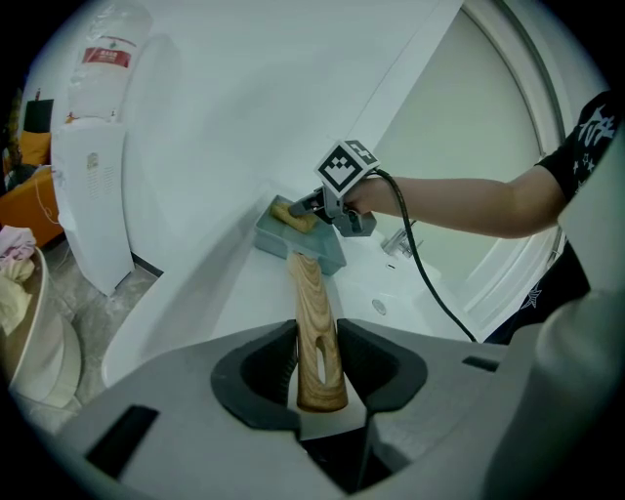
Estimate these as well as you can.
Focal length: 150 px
Point column 302, row 187 has a depth from the camera of 0.47m.
From the viewpoint of this photo, point column 404, row 277 is 0.55m away.
The distance of point column 386, row 133 from point column 302, row 187 is about 0.44m.
The z-distance from the camera to point column 376, row 297 is 0.53m.
Of point column 217, row 287 and point column 371, row 287, the one in front from the camera's view is point column 217, row 287.
